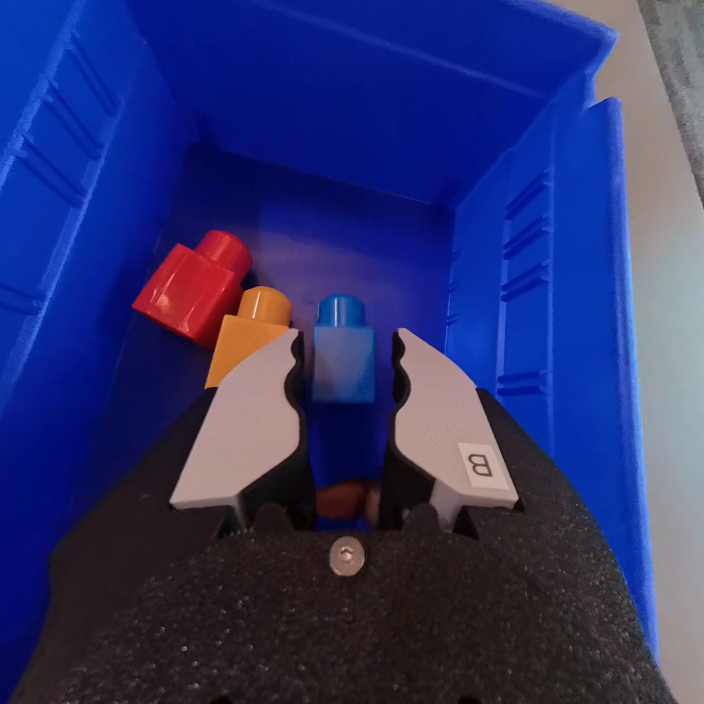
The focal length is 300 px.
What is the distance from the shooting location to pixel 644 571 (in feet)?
0.260

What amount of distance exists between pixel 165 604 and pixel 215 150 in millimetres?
232

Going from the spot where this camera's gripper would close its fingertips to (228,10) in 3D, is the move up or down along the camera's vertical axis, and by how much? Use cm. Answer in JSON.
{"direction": "up", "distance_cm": 13.8}

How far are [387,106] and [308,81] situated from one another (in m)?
0.042

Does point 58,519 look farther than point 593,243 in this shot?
Yes

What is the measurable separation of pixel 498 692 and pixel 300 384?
83 millimetres

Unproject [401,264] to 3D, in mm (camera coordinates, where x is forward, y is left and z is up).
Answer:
(198, -33, 59)

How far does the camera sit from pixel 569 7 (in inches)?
11.11

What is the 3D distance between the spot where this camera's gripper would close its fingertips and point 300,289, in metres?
0.058

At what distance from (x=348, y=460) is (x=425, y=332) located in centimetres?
9.3

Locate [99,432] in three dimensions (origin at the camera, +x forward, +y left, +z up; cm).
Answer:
(15.0, 12.8, -4.1)

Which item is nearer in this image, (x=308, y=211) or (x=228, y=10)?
(x=228, y=10)

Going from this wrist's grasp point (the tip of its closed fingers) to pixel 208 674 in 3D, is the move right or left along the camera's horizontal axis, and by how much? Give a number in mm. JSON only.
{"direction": "left", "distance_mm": 17}

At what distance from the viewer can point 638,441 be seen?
85 mm

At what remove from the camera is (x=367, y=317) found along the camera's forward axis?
187 millimetres

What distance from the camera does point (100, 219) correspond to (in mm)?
132

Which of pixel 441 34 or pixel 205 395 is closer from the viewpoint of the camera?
pixel 205 395

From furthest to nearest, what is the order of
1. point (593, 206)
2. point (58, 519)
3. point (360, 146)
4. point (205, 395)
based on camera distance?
point (360, 146), point (58, 519), point (593, 206), point (205, 395)

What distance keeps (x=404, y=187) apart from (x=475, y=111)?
5.7 cm

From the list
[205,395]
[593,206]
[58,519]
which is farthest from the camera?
[58,519]

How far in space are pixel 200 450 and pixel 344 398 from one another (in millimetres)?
72

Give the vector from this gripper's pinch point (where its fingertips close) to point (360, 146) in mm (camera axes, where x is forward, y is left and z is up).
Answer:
(33, -7, 114)

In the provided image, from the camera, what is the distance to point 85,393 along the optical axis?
13.9 cm

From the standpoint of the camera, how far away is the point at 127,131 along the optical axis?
13.9cm

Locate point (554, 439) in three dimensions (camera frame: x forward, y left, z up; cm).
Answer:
(10.7, -7.3, -3.2)

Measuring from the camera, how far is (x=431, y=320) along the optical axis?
0.636 ft

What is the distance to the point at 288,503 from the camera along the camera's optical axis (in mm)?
75
